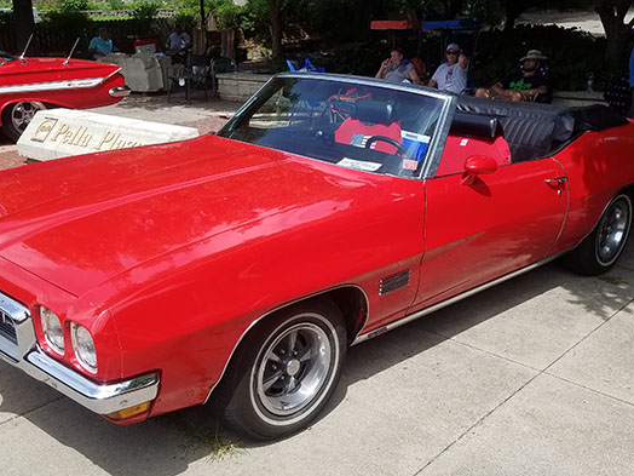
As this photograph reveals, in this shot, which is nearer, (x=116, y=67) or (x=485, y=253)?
(x=485, y=253)

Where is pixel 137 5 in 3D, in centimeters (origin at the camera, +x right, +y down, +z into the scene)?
(-863, -1115, 3283)

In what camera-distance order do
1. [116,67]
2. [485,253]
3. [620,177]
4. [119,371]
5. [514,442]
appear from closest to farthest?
1. [119,371]
2. [514,442]
3. [485,253]
4. [620,177]
5. [116,67]

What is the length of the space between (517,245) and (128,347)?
8.60 feet

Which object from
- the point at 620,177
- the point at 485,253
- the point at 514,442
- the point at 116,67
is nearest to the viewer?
the point at 514,442

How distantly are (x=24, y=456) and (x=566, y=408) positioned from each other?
2.68m

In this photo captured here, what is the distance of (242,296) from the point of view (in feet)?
9.33

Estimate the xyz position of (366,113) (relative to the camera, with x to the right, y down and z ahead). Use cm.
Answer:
(29, -74, 409)

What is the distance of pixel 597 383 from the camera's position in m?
3.88

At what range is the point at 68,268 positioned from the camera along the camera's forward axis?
278cm

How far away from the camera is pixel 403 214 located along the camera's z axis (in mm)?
3522

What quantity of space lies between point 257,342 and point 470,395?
1350 mm

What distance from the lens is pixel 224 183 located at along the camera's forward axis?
3.62m

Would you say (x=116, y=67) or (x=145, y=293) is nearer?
(x=145, y=293)

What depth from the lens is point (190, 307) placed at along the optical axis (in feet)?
8.85

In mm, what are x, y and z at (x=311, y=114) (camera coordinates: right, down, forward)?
(-35, -762, 4259)

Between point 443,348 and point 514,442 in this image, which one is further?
point 443,348

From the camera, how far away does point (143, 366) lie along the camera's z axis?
259 cm

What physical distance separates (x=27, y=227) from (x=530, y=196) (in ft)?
9.42

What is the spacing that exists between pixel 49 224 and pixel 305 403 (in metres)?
1.48

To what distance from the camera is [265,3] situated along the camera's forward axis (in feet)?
86.9

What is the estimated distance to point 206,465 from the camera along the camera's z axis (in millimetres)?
3083

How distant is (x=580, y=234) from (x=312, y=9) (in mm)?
22564
